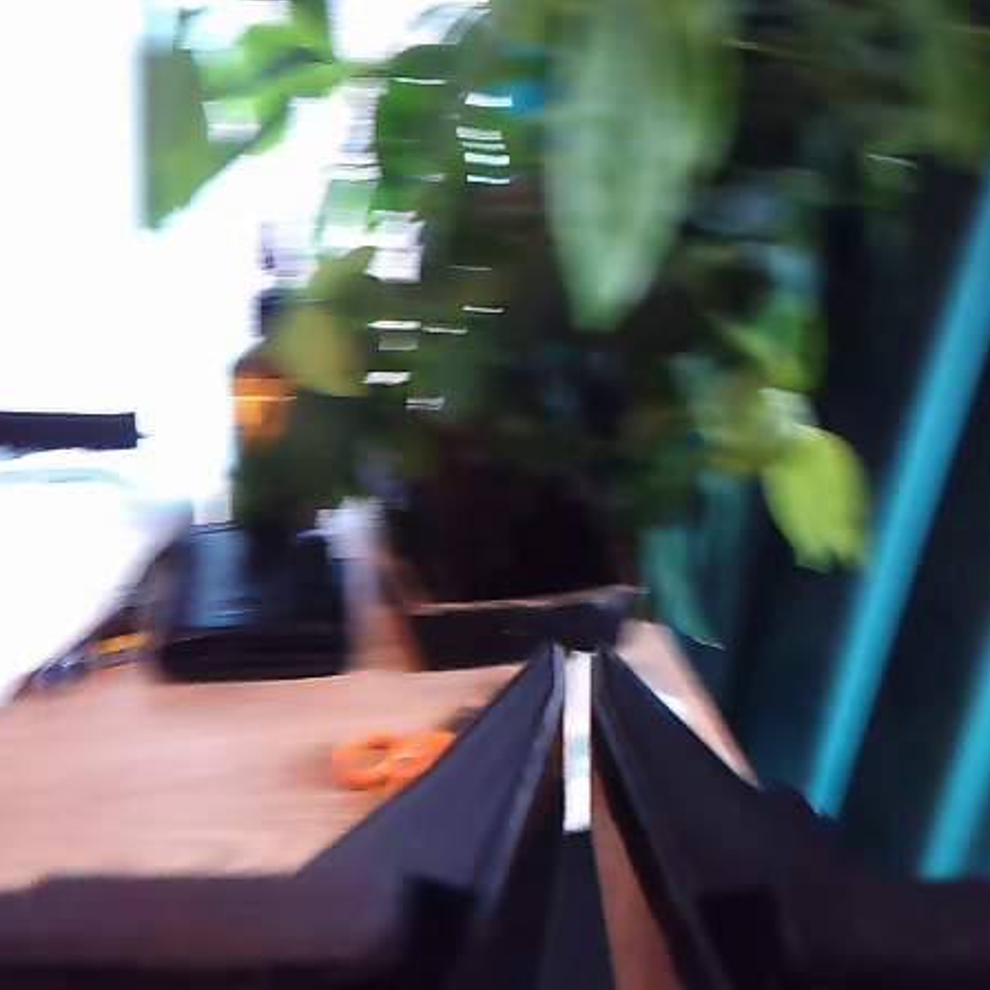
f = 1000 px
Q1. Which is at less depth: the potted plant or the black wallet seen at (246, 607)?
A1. The potted plant

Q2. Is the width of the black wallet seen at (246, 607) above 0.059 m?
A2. Yep

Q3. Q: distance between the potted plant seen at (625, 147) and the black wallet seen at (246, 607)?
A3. Approximately 0.335 m

